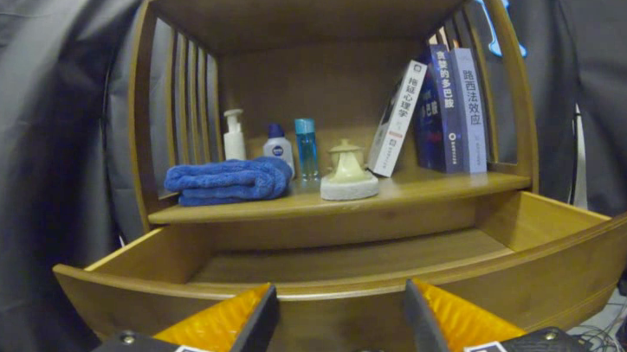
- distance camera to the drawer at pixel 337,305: 151 millimeters
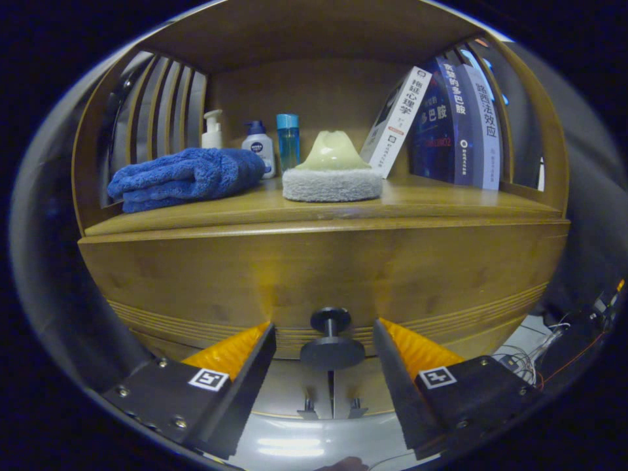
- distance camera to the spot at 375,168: 322 millimeters
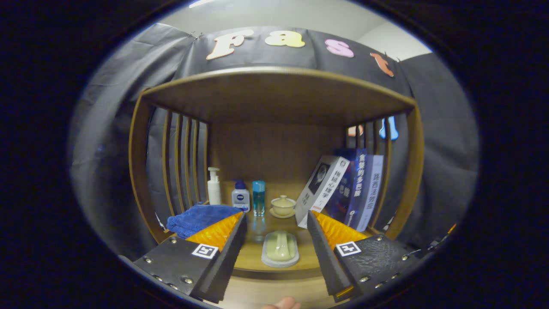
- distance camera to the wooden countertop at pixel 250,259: 220 millimeters
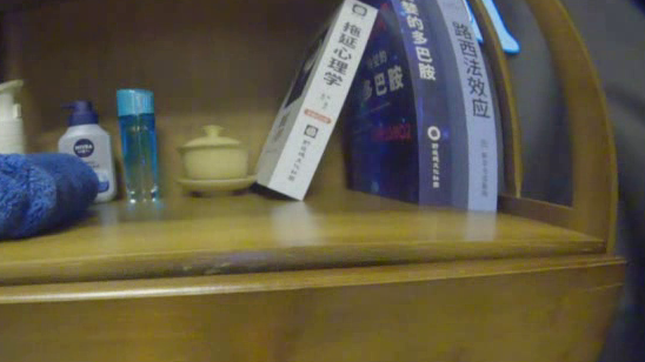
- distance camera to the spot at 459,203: 331 millimeters
